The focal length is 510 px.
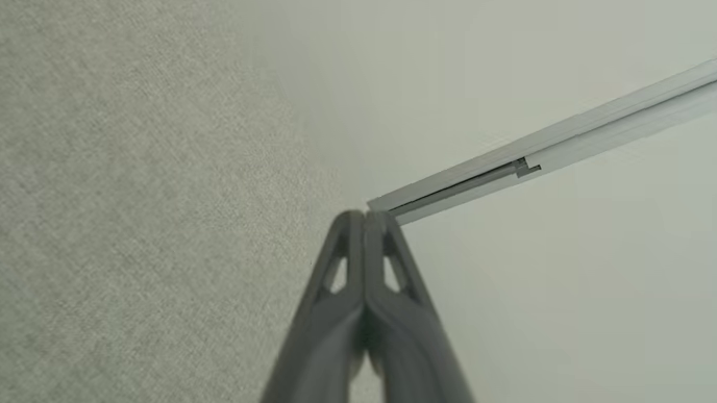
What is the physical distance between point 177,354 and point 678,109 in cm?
70.3

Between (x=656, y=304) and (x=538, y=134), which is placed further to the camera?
(x=656, y=304)

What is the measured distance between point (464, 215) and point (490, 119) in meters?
0.163

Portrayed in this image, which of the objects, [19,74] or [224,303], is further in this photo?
[224,303]

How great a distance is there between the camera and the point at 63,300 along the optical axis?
174 mm

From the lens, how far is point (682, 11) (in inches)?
23.64

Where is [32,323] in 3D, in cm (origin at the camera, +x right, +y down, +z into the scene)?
(-10.2, 3.8, 16.3)

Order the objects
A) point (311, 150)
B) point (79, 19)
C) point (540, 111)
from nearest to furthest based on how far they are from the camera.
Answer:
1. point (79, 19)
2. point (311, 150)
3. point (540, 111)

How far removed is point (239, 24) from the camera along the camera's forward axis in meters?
0.370

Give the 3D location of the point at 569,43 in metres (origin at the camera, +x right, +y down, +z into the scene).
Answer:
(0.272, -0.205, 0.642)

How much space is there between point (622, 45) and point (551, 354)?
53.6 centimetres

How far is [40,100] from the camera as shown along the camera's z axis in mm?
195

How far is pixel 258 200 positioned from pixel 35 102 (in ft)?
0.407

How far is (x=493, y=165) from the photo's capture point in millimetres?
747

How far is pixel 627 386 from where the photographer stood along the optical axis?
89.2 centimetres

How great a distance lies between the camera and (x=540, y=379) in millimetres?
923

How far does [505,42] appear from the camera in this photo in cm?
65.6

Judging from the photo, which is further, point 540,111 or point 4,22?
point 540,111

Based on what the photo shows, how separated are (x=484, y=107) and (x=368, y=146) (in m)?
0.176

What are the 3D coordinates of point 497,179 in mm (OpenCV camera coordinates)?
(209, -34, 762)

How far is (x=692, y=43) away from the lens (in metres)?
0.615

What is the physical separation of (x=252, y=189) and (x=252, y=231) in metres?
0.029

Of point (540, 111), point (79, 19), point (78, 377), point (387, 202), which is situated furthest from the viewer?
point (387, 202)
